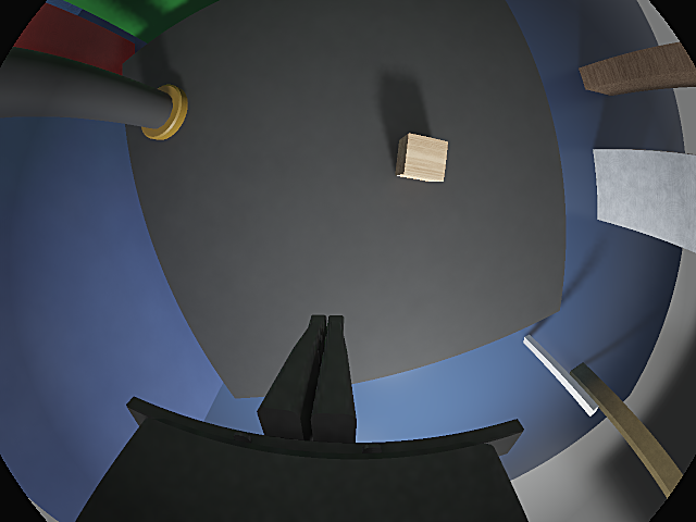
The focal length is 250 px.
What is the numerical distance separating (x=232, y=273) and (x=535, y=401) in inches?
93.74

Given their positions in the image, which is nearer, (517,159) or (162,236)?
(517,159)

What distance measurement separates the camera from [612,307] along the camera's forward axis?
1.191m

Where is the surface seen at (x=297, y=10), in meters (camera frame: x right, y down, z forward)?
(-0.075, -0.373, 0.228)

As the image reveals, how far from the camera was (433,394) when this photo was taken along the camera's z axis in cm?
128.3

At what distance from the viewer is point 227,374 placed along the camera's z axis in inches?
16.28

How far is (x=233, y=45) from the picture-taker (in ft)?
0.793

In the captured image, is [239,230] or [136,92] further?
[239,230]

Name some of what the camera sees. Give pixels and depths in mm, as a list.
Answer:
- cube [421,158]: 260 mm

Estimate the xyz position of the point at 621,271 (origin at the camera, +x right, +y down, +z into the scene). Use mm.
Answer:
(2169, 82, 1093)

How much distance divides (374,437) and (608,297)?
210.0 centimetres

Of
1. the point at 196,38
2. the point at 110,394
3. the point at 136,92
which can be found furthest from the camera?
the point at 196,38

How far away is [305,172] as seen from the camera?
30.9cm

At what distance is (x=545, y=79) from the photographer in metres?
0.742

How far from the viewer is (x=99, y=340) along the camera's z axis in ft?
0.737

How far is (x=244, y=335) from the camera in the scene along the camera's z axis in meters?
0.384

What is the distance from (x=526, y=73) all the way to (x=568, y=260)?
130.1cm

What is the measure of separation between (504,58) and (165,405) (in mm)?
837
